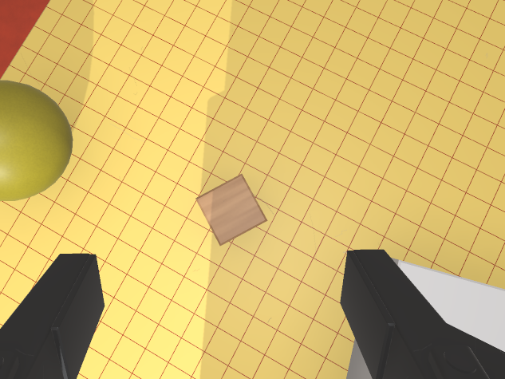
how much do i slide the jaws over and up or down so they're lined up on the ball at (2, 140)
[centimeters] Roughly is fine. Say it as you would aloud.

Left: nine centimetres / up: two centimetres.

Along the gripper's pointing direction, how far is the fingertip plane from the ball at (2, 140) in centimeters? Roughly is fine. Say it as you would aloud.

Six centimetres.

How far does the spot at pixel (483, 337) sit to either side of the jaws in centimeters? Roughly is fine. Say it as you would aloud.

Right: eleven centimetres.

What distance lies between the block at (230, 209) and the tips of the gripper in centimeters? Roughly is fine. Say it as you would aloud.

Seven centimetres.

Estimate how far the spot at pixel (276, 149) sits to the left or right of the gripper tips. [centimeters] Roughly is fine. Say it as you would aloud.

Right: three centimetres.

